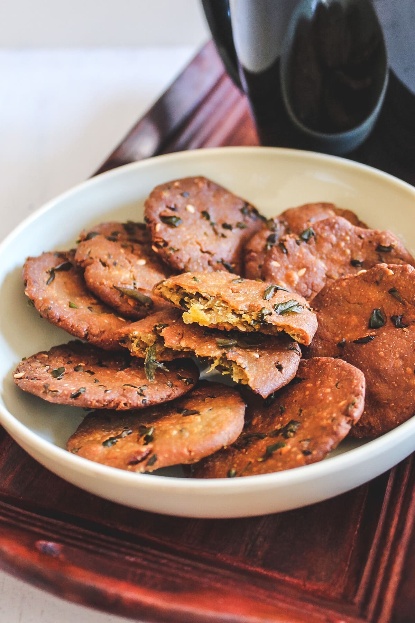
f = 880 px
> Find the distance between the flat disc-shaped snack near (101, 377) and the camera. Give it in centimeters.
It's about 28.9 cm away.
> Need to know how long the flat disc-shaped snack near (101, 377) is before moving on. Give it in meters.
It's 0.058 m long.
